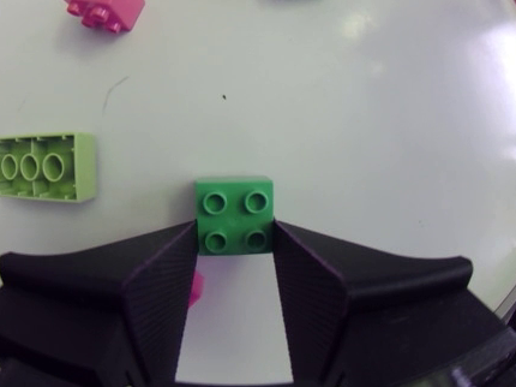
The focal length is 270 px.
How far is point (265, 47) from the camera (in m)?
0.128
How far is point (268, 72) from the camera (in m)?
0.128
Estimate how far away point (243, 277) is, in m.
0.129
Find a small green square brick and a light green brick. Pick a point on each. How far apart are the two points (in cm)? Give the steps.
Small green square brick: at (235, 214), depth ≈ 10.7 cm
Light green brick: at (43, 167), depth ≈ 10.5 cm
Gap across the image ≈ 9.1 cm
Depth gap = 10.7 - 10.5 = 0.2 cm
Total distance = √(gap across the image² + depth gap²) = √(9.1² + 0.2²) = 9.1 cm
